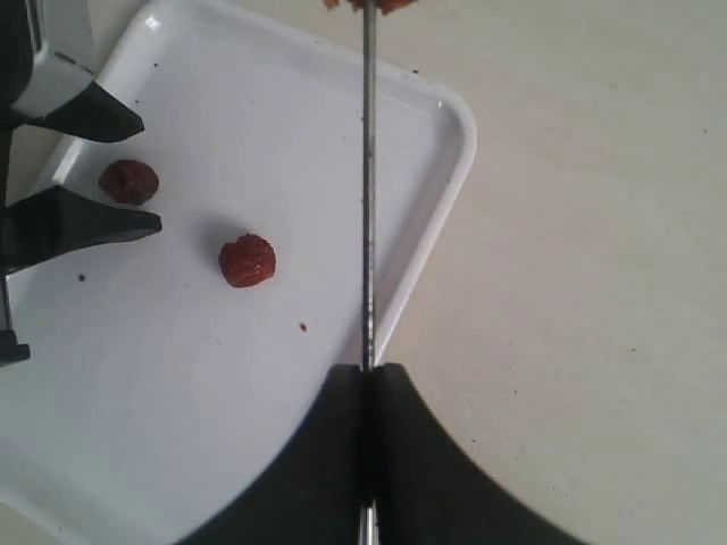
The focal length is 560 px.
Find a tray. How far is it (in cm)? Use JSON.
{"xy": [167, 380], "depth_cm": 26.3}
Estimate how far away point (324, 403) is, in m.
0.096
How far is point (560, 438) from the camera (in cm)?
23.6
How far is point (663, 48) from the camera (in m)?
0.264
